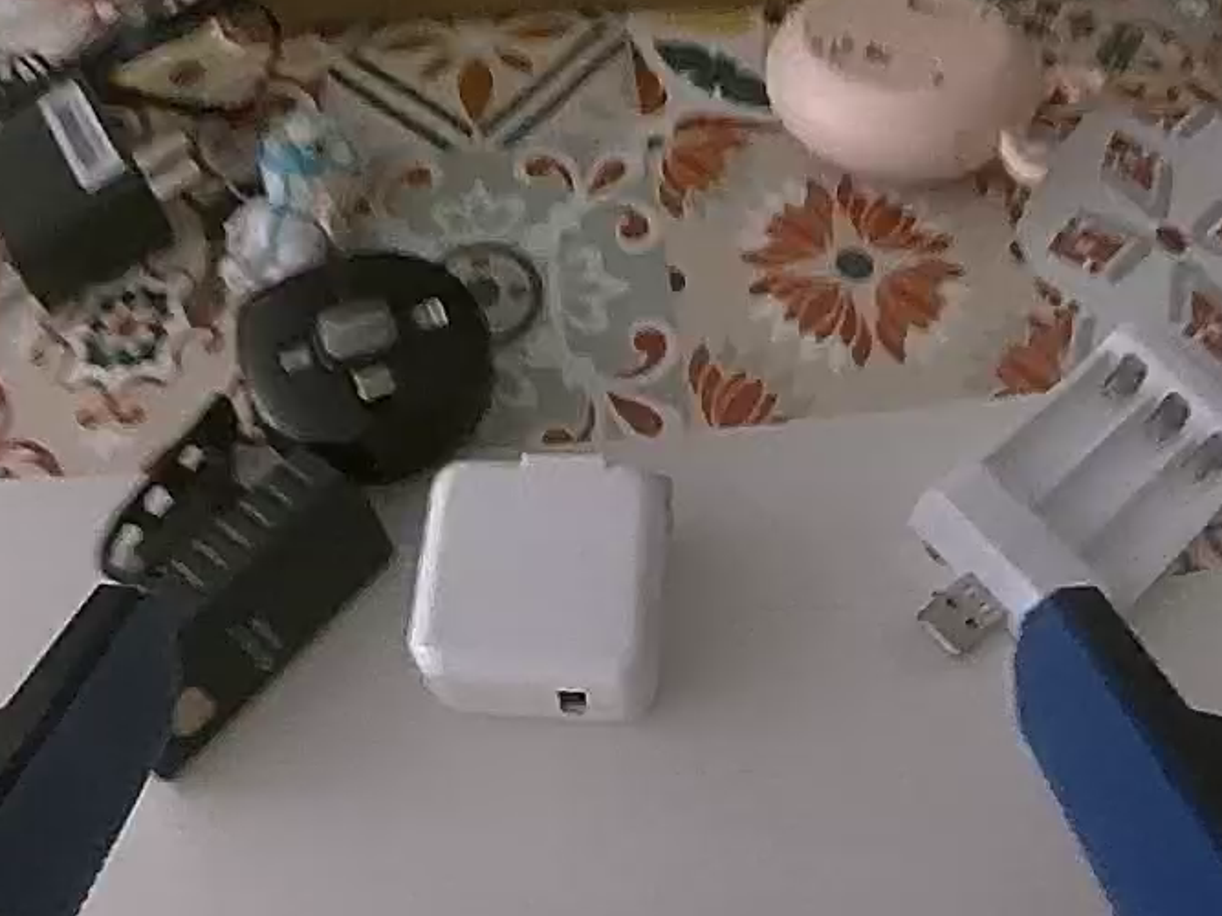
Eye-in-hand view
Input: If the robot picked up the white charger cube near 539,570 and carried it over to the pink round gadget, would it move up or down in the image?
Output: Up.
Input: Compared with the white charger cube near 539,570, which side is the pink round gadget on in the image, left or right?
Output: Right.
Input: Is the gripper opening of 55 mm wide enough to fit around the white charger cube near 539,570?
Output: Yes.
